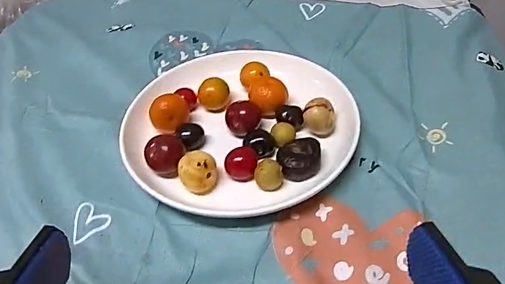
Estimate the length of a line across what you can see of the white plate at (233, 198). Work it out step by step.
Physical span: about 25.5 cm
Opposite edges: (119, 134), (359, 134)
Span in pixels = 359 - 119 = 240 px
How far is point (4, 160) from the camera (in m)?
0.452
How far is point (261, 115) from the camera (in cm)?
46.4
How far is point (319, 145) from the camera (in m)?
0.401
